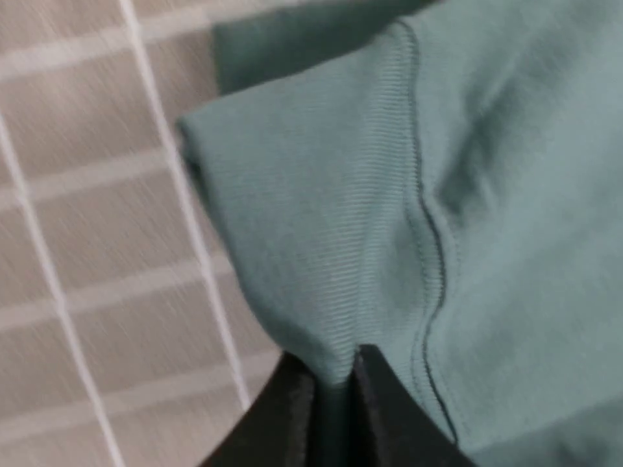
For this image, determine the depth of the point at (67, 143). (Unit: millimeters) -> about 183 mm
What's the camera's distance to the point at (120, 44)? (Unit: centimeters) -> about 17.9 cm
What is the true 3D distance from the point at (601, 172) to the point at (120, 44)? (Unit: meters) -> about 0.145 m
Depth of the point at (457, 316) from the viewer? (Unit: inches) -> about 6.6 in
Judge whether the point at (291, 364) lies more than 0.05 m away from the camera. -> yes
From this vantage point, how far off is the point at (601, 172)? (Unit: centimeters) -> about 16.4 cm
